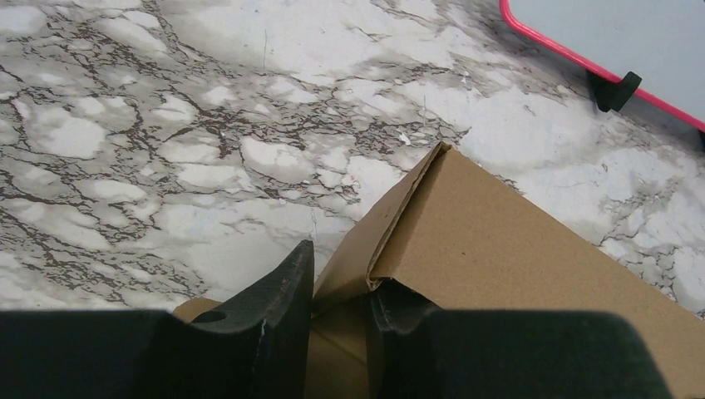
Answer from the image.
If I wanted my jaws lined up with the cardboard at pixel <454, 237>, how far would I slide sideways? right by 1.3in
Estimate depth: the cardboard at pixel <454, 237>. 3.7in
